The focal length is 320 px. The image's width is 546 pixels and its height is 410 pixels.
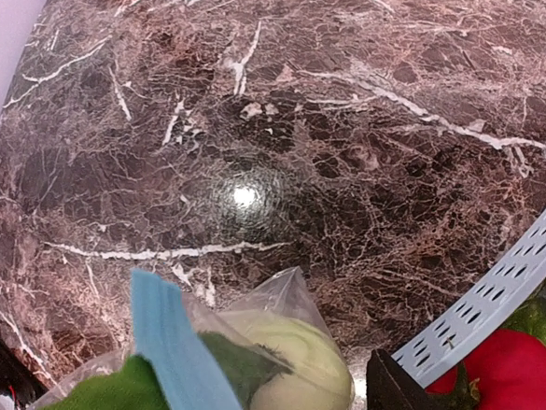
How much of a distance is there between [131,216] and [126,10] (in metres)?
0.247

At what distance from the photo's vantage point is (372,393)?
0.085 meters

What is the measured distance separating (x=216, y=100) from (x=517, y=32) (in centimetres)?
24.1

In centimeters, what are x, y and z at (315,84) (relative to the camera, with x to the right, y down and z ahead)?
(2.9, -8.4, 21.1)

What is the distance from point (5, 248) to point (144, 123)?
0.297 m

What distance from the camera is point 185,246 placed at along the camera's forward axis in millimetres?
229

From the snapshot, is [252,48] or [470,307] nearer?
[470,307]

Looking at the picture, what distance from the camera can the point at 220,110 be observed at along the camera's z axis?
23.3 cm

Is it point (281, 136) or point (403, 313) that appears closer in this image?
point (403, 313)

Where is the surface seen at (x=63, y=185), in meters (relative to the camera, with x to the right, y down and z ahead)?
(-0.224, -0.021, 0.291)

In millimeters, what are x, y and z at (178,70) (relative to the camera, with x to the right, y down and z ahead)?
(-82, -117, 254)

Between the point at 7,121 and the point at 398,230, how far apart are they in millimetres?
549

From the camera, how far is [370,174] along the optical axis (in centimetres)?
19.2

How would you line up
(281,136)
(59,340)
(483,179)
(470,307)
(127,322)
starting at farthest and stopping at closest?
(59,340)
(127,322)
(281,136)
(483,179)
(470,307)

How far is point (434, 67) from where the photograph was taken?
0.184 meters

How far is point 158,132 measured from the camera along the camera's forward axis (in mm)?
252

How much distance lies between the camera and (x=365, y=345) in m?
0.179

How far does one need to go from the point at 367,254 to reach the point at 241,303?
89mm

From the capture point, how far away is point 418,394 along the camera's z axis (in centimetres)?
6.4

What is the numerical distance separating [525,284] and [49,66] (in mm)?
527

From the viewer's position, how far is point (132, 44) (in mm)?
284

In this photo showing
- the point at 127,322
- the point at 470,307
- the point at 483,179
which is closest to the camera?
the point at 470,307

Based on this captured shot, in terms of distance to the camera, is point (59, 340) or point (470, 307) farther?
point (59, 340)
